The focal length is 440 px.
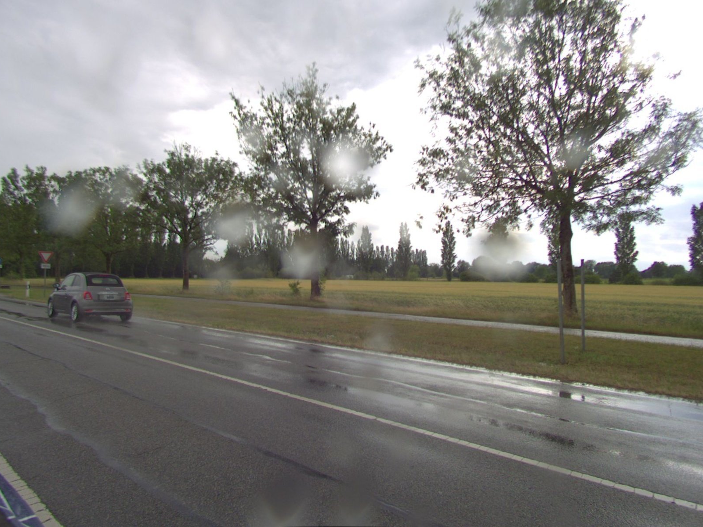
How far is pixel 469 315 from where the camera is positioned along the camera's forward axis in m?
17.9

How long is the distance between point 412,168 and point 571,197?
507 centimetres

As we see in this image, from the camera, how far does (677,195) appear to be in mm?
15442

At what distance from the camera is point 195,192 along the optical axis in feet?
97.2

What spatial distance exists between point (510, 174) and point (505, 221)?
22.0 feet

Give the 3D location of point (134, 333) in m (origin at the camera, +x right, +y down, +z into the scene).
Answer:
(-5.34, 1.67, 10.61)

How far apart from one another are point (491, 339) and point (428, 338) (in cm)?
153

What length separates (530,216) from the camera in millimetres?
18026

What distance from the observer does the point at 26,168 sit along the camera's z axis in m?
47.7

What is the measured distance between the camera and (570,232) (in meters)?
16.0

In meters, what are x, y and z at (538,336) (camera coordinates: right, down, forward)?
(4.76, 1.81, 11.37)

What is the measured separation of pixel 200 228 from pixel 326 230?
13.8 meters

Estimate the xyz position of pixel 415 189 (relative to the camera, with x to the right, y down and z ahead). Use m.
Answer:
(2.43, -2.75, 16.78)

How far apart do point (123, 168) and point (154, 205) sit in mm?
4088

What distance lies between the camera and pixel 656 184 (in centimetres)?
1387

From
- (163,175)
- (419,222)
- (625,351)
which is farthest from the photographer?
(163,175)

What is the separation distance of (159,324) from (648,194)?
17277 mm

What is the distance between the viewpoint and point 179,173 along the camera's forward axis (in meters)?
30.5

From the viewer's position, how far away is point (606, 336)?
37.1 ft

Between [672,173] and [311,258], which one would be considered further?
[311,258]

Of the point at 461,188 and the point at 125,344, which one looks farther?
the point at 461,188

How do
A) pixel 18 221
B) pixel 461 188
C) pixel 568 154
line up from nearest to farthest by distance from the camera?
pixel 568 154
pixel 461 188
pixel 18 221

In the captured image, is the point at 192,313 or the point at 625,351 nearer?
the point at 625,351
